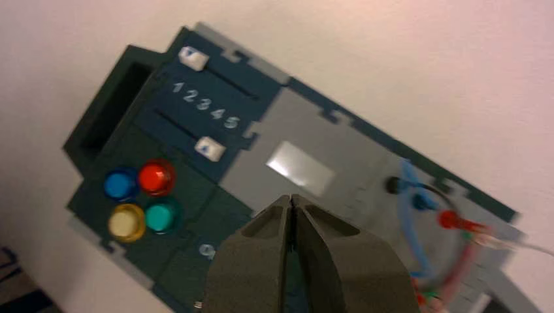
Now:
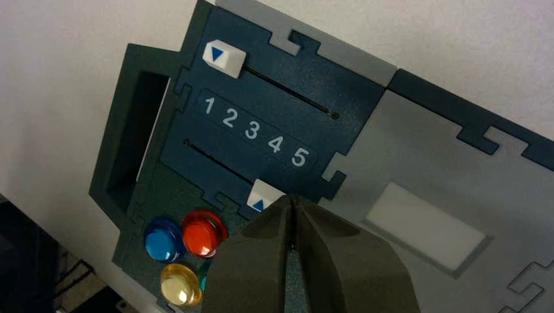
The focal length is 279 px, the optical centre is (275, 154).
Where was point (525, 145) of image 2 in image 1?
[350, 120]
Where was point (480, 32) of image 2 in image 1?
[350, 81]
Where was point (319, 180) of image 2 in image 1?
[239, 137]
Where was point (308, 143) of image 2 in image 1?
[236, 114]
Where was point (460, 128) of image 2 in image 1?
[319, 109]
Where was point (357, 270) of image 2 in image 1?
on the gripper
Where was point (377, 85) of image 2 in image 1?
[278, 84]
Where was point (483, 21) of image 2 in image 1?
[351, 75]
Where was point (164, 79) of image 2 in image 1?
[146, 73]
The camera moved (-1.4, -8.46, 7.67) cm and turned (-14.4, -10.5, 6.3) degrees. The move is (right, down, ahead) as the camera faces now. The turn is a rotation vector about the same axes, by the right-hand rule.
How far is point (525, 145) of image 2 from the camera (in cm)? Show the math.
In image 1: (350, 120)
Lens distortion: small
Without the rotation = (350, 120) rotated by (14.4, 10.5, -6.3) degrees = (407, 27)
Disparity in x = 407 - 525 = -118 px
Pixels from centre = 407 - 275 = 132 px
Depth = (focal length * move right - pixels from centre * move ahead) / disparity = (279 * (-1.4) - 132 * 7.67) / (-118) = (-390.6 - 1012.44) / (-118) = -1403.04 / (-118) = 11.9 cm
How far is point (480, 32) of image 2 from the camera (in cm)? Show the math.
In image 1: (350, 81)
Lens distortion: small
Without the rotation = (350, 81) rotated by (14.4, 10.5, -6.3) degrees = (406, -23)
Disparity in x = 406 - 480 = -74 px
Pixels from centre = 406 - 275 = 131 px
Depth = (focal length * move right - pixels from centre * move ahead) / disparity = (279 * (-1.4) - 131 * 7.67) / (-74) = (-390.6 - 1004.77) / (-74) = -1395.37 / (-74) = 18.9 cm
